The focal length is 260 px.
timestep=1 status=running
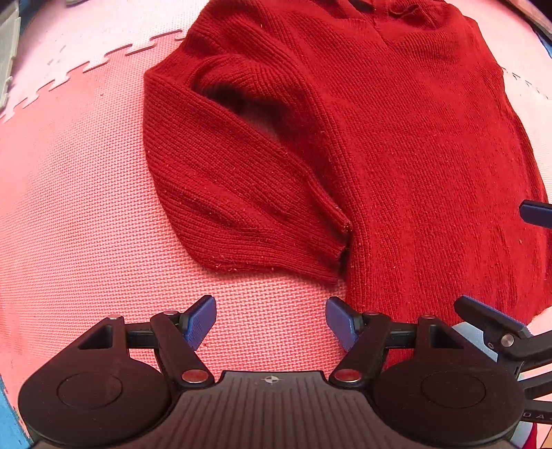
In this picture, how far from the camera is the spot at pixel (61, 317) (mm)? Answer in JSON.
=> {"result_mm": 213}
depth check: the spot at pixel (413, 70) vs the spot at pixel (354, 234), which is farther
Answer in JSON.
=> {"result": "spot at pixel (413, 70)"}
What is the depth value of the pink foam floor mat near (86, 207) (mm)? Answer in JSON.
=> {"result_mm": 225}
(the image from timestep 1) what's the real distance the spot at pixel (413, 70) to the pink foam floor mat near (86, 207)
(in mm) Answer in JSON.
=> {"result_mm": 427}
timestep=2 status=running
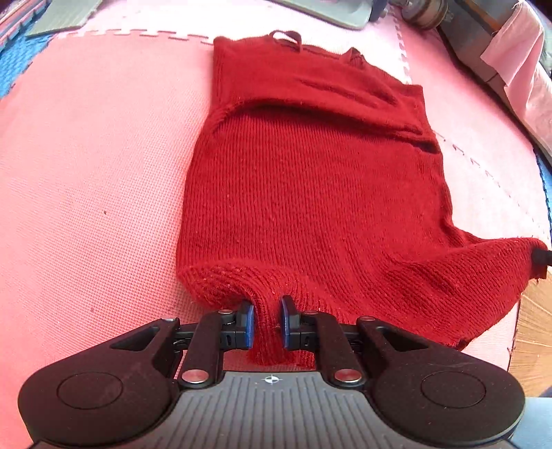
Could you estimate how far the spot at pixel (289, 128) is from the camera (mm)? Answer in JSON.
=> {"result_mm": 375}
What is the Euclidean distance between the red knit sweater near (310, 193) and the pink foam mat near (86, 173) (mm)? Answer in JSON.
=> {"result_mm": 349}
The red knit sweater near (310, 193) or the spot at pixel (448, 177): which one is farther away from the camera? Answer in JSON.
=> {"result": "spot at pixel (448, 177)"}
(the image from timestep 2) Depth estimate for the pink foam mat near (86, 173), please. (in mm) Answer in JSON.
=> {"result_mm": 313}
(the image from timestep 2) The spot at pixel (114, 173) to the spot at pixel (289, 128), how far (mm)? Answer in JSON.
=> {"result_mm": 275}
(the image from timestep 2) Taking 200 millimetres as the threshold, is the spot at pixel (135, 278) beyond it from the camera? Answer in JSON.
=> {"result": true}
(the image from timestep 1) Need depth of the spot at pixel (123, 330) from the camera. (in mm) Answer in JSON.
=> {"result_mm": 78}
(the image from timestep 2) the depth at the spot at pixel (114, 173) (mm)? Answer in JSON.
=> {"result_mm": 326}
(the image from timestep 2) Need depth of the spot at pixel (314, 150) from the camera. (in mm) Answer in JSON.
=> {"result_mm": 387}
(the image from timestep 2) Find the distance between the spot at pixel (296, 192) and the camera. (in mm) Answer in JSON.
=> {"result_mm": 372}
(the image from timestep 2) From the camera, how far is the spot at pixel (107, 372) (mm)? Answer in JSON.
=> {"result_mm": 52}
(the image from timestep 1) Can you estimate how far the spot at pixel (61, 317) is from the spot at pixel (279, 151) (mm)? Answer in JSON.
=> {"result_mm": 309}
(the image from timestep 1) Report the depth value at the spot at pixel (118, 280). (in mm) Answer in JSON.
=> {"result_mm": 222}
